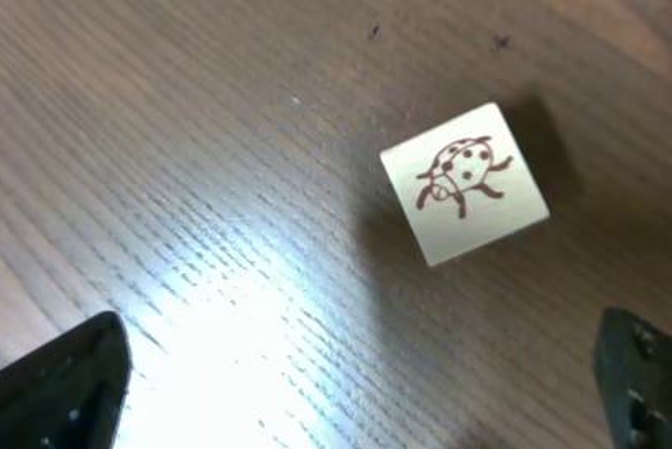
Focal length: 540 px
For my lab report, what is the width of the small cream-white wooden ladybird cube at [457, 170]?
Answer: The width of the small cream-white wooden ladybird cube at [457, 170] is 3.0 cm.
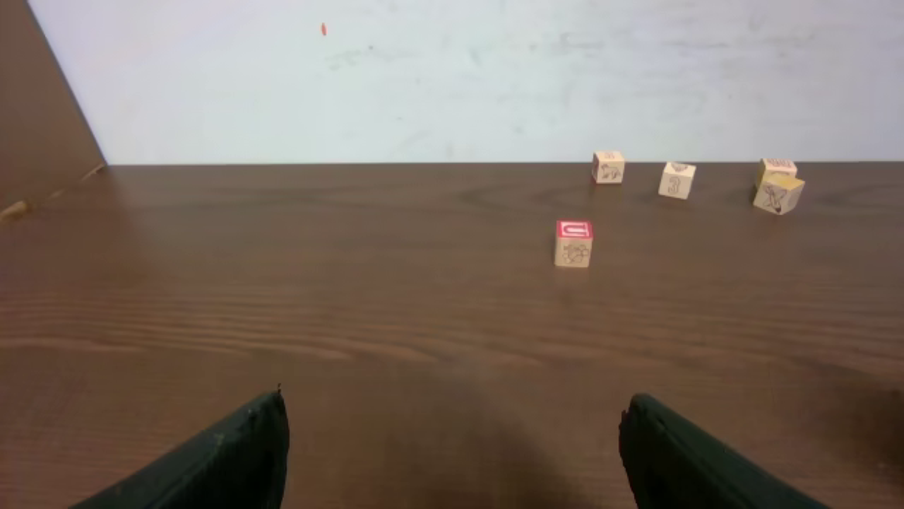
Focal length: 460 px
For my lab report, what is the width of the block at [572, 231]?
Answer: The width of the block at [572, 231] is 3.0 cm.
